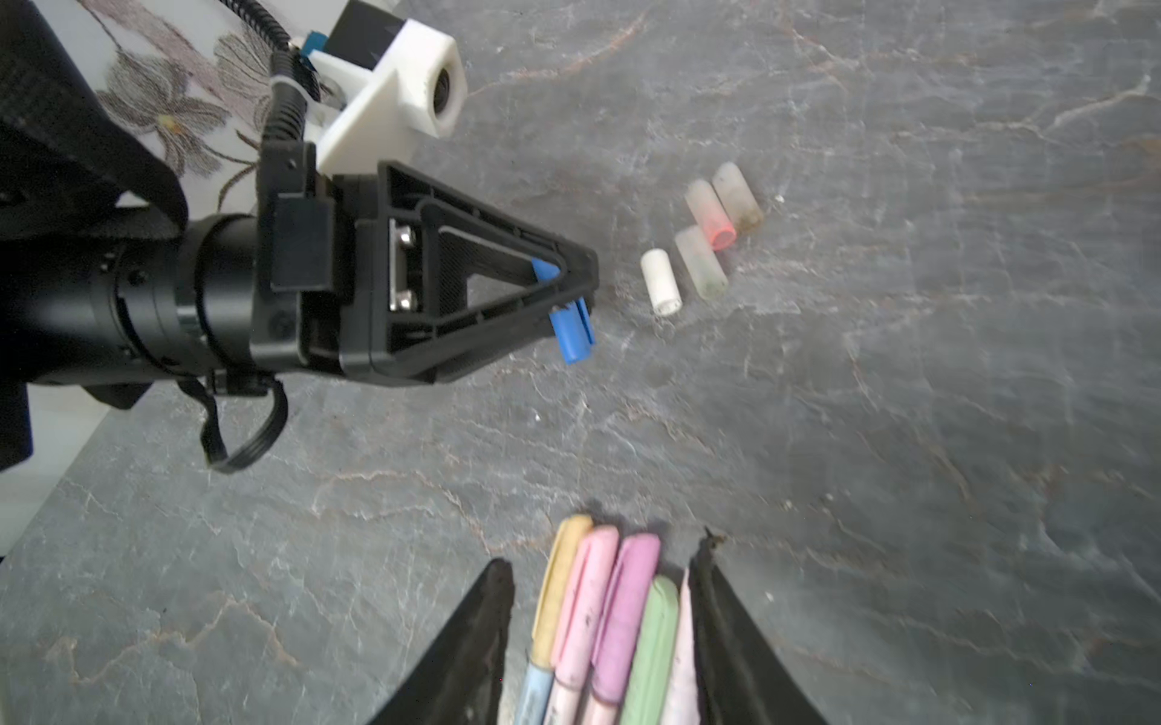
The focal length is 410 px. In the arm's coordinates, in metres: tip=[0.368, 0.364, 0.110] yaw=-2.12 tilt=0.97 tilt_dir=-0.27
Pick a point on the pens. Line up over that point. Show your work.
Pens: pixel (621, 596)
Going straight down, the gripper lands at: (672, 577)
Offset right in the image ≈ -0.021 m
Offset up in the image ≈ -0.007 m
Image right, in the arm's axes = (cos(yaw), sin(yaw)) = (cos(-2.12), sin(-2.12)) = (-0.522, -0.853)
Image up, in the arm's axes = (-sin(yaw), cos(yaw)) = (0.853, -0.522)
Move = offset right × image right + offset up × image up = -0.021 × (-0.522, -0.853) + (-0.007) × (0.853, -0.522) = (0.005, 0.022) m
Target = tip + move = (0.368, 0.364) + (0.005, 0.022) = (0.373, 0.386) m
Distance to move = √(0.005² + 0.022²) = 0.023 m
Already lined up (within 0.02 m)? 0.023 ≥ 0.02, so no
